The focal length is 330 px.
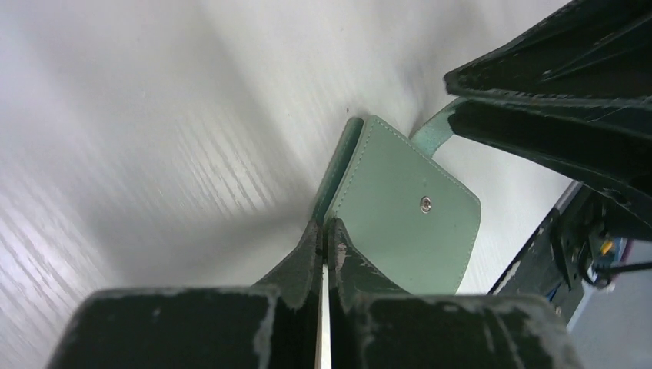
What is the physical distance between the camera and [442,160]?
21.0cm

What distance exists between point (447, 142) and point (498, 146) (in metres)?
0.053

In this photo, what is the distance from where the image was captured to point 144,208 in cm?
11.8

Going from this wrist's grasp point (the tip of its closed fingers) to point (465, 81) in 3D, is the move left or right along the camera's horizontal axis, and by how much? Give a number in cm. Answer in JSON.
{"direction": "right", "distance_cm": 6.0}

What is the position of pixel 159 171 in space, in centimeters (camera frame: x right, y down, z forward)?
(-6.3, -0.5, 12.0)

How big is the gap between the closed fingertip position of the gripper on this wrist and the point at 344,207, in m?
0.014

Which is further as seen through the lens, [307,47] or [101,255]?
[307,47]

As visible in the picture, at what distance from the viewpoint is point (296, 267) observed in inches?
3.58

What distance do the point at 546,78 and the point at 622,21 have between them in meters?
0.033

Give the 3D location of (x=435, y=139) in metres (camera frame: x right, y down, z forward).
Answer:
(0.060, -0.027, 0.191)

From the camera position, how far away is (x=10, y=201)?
0.098 meters

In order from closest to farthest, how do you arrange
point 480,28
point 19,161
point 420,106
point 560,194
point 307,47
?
point 19,161 < point 307,47 < point 420,106 < point 480,28 < point 560,194

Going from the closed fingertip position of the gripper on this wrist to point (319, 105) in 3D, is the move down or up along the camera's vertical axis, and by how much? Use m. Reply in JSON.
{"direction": "up", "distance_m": 0.056}

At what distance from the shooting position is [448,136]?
7.58 inches

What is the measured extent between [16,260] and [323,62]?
135mm

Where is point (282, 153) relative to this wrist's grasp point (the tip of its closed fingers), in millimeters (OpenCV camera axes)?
(-20, -33, -2)

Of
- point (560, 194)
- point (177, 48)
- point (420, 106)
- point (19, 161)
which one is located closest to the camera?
point (19, 161)

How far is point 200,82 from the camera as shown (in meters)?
0.127

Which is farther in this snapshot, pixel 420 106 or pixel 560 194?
pixel 560 194

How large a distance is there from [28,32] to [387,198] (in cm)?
14.9

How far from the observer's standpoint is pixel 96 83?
10.9cm

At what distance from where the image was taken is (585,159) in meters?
0.142

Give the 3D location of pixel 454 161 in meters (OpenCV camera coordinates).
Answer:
(0.080, -0.016, 0.217)

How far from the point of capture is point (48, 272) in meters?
0.104

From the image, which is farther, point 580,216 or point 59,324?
point 580,216

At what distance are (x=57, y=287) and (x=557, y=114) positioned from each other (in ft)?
0.618

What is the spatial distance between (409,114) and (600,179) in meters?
0.095
